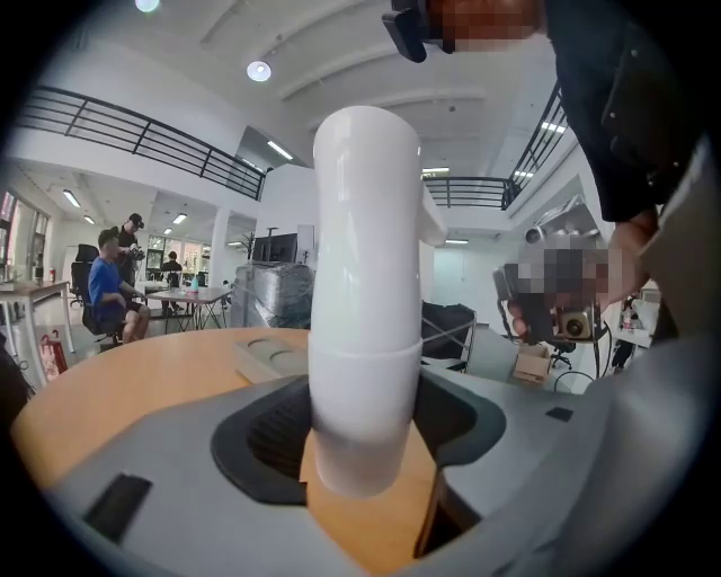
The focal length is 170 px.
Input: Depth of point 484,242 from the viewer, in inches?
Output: 208.4 inches
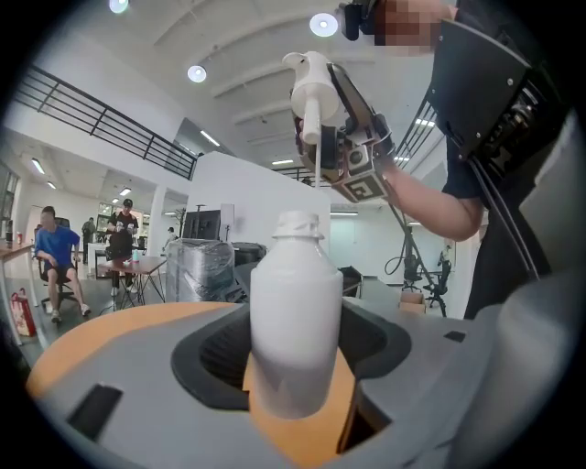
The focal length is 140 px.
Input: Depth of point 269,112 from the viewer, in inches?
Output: 214.9 inches
